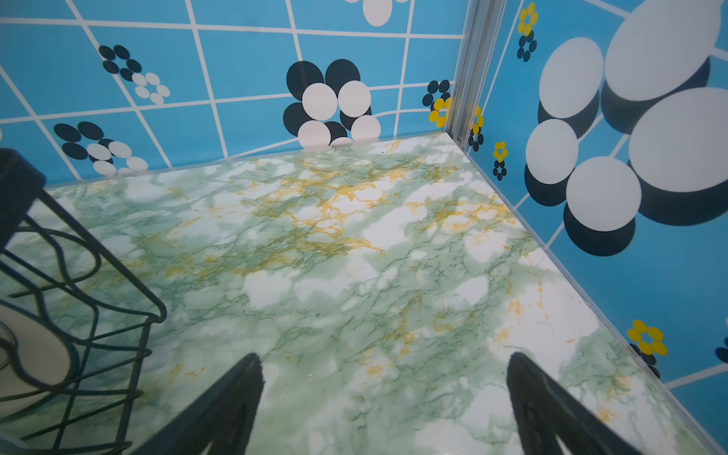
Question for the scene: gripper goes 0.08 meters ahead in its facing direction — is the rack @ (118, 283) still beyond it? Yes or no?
Yes
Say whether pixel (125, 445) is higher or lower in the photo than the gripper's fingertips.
Lower
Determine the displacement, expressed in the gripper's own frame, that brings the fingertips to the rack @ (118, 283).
Left by 25.9 centimeters / down by 7.4 centimeters / forward by 13.4 centimeters
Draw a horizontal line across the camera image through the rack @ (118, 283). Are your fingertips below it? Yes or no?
Yes
